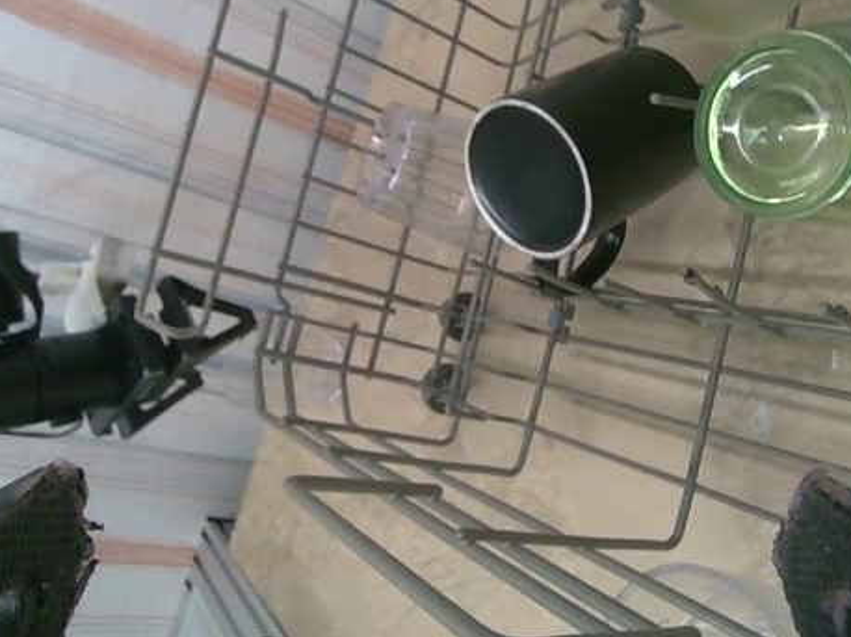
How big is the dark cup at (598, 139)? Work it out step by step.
Real size ~ 12.4 cm
Edges: (477, 207), (697, 85)
Size in the image = sqrt((697 - 477)**2 + (207 - 85)**2) = 252 px
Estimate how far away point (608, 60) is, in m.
0.364
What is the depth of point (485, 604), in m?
0.453
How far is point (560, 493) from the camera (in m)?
0.430
